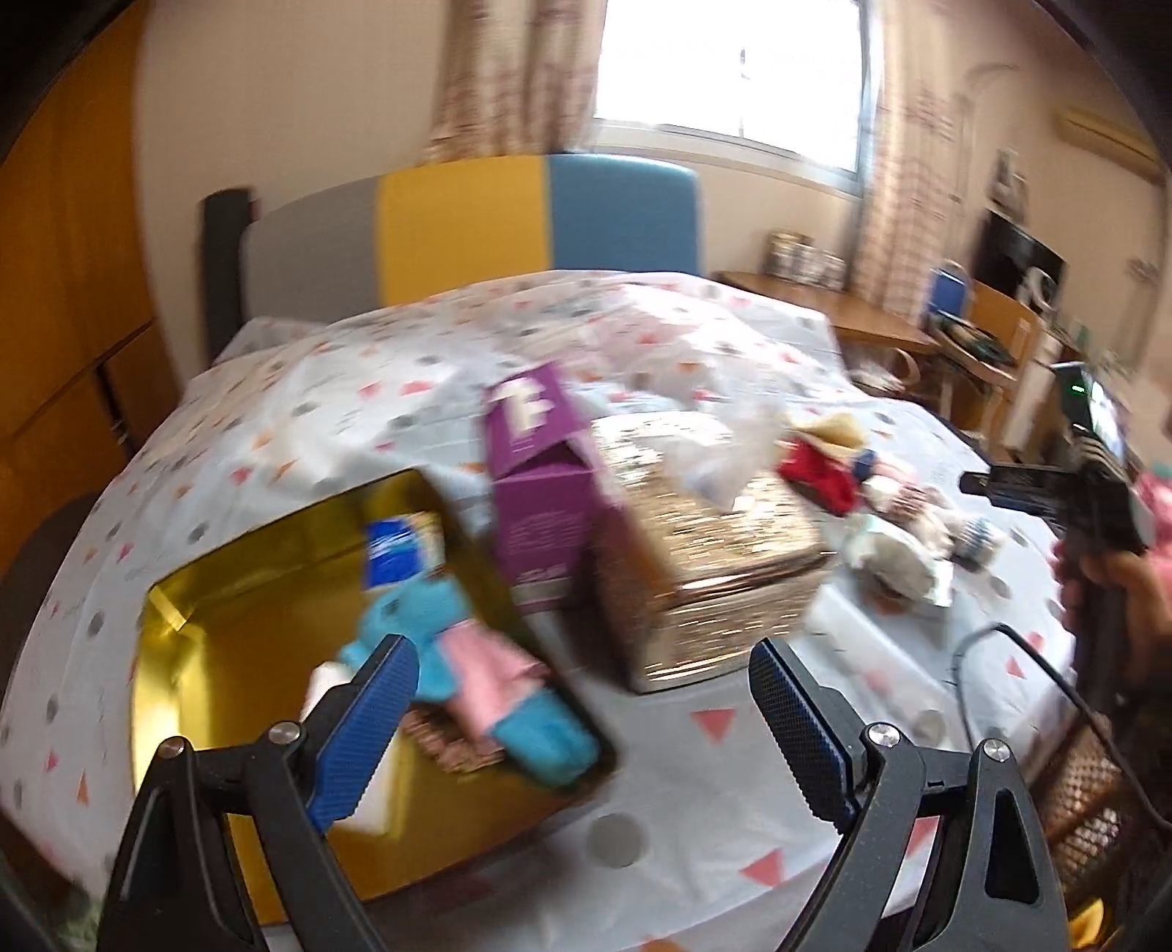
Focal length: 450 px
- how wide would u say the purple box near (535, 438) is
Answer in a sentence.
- The real-world width of the purple box near (535, 438) is close to 5.4 cm.
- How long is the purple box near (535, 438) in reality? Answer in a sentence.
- The span of the purple box near (535, 438) along its longest direction is 15.8 cm.
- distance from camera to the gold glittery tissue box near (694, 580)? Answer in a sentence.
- The camera is separated from the gold glittery tissue box near (694, 580) by 20.8 cm.
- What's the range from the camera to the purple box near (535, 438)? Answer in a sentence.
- Seen from the camera, the purple box near (535, 438) lies at a depth of 23.4 cm.
